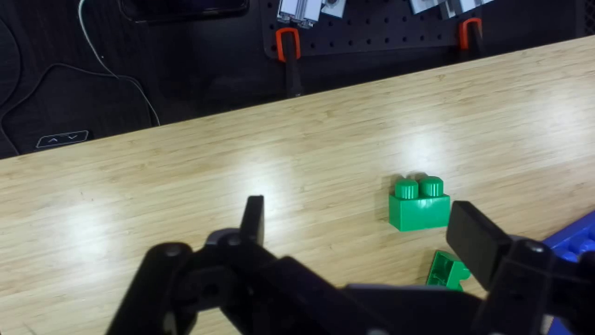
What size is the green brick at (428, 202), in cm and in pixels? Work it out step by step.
True size ~ 7.1 cm
Edge pixels: (389, 207), (450, 200)
Apparent size = sqrt((450 - 389)**2 + (207 - 200)**2) = 61 px
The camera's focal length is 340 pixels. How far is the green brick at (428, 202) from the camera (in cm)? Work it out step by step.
Depth = focal length * true size / apparent size = 340 * 7.1 / 61 = 39.6 cm
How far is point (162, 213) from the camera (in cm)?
39.2
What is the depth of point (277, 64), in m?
1.098
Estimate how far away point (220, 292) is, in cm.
11.4
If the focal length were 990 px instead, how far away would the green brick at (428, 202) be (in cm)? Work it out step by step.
Depth = focal length * true size / apparent size = 990 * 7.1 / 61 = 115.2 cm
